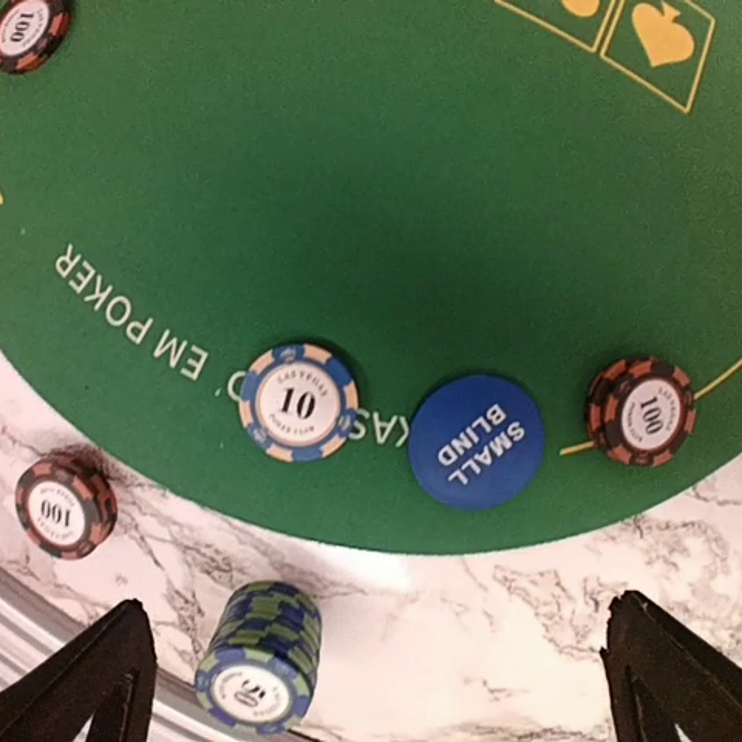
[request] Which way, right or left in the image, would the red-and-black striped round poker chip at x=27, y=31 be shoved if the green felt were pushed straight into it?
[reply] Left
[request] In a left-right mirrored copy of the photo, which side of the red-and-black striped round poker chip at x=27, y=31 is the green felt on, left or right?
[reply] Left
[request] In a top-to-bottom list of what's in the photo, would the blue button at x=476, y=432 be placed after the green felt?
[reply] Yes
